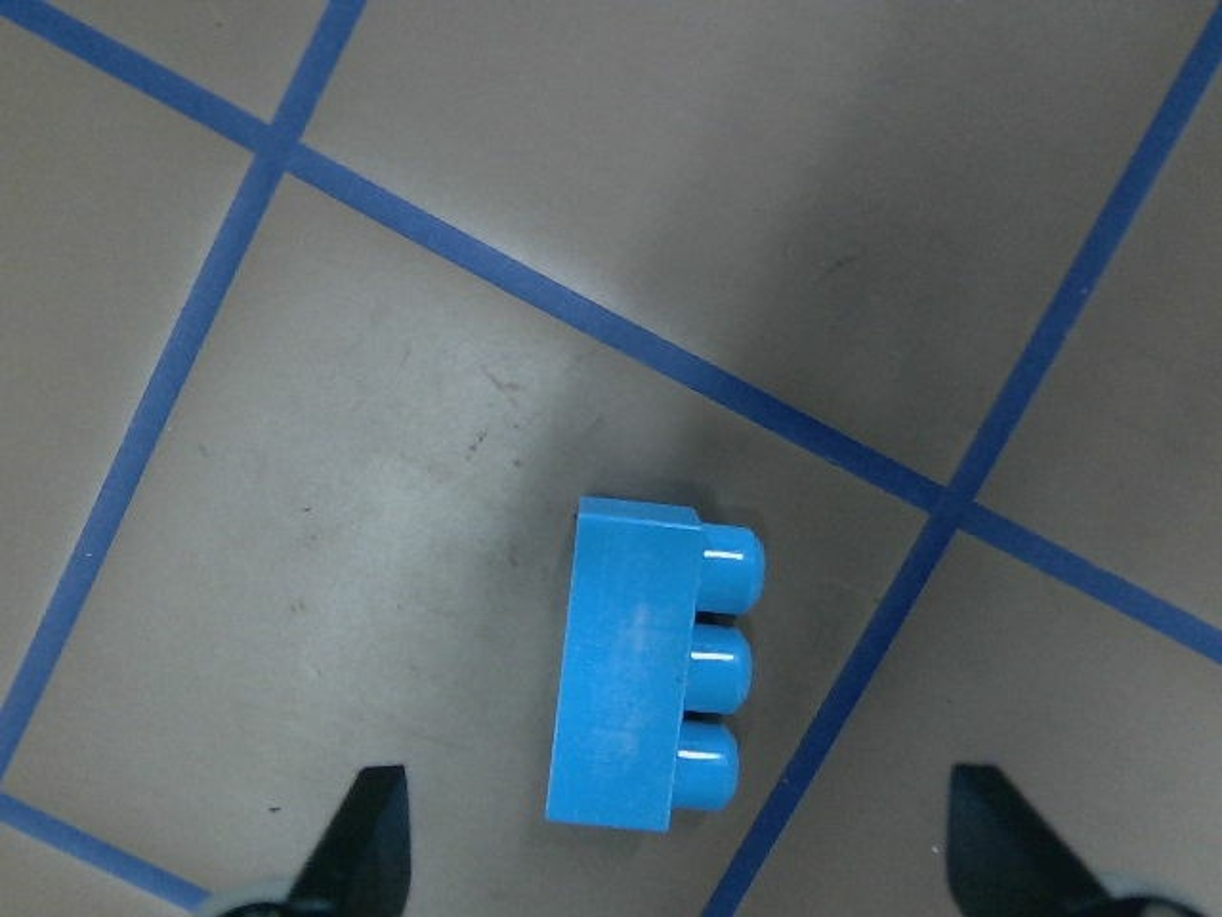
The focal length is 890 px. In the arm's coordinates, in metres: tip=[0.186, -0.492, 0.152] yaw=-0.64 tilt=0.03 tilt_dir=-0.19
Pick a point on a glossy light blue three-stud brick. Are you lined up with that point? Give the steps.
Glossy light blue three-stud brick: at (642, 669)
Going straight down, the gripper lands at: (651, 623)
Error right in the image ≈ -0.003 m
Error up in the image ≈ -0.015 m
Image right, in the arm's axes = (cos(yaw), sin(yaw)) = (cos(-0.64), sin(-0.64)) = (0.802, -0.597)
Image up, in the arm's axes = (-sin(yaw), cos(yaw)) = (0.597, 0.802)
Move = error right × image right + error up × image up = -0.003 × (0.802, -0.597) + (-0.015) × (0.597, 0.802) = (-0.011, -0.010) m
Goal = tip + move = (0.186, -0.492) + (-0.011, -0.010) = (0.175, -0.502) m
Distance to move = √((-0.011)² + (-0.010)²) = 0.015 m
Lined up (within 0.02 m)? 0.015 < 0.02, so yes
